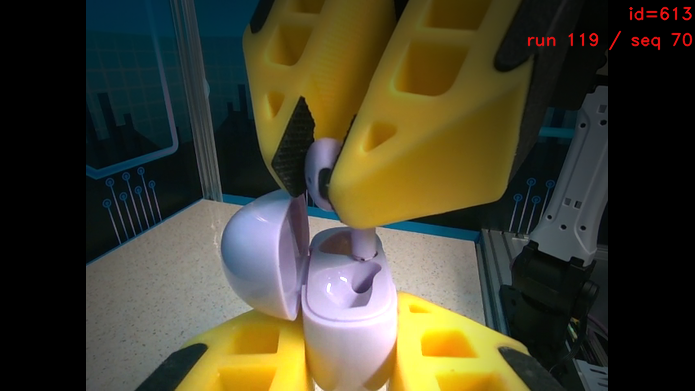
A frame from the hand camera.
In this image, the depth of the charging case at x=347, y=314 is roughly 5.8 centimeters.
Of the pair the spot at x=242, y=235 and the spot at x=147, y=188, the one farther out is the spot at x=147, y=188.
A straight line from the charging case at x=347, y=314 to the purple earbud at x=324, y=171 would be 2.7 centimeters long.
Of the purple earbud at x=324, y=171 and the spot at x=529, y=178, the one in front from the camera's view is the purple earbud at x=324, y=171.
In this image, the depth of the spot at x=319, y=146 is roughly 6.4 centimeters.
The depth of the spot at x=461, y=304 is 50.6 centimeters.
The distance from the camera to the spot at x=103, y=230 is 63.9 centimeters.
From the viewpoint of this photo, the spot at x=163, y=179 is 76.7 centimeters away.
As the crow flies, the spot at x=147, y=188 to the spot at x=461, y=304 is 70.5 centimeters.
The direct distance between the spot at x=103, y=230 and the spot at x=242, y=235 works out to 75.1 centimeters.
